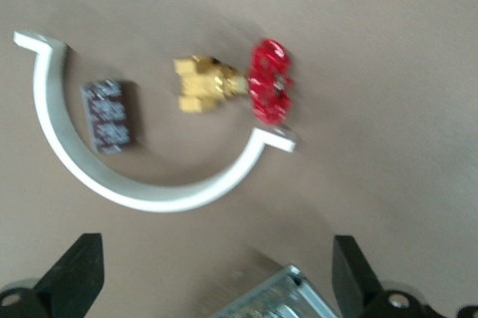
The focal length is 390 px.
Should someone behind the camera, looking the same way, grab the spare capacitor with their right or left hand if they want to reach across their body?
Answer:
right
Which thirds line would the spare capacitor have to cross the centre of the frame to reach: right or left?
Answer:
right
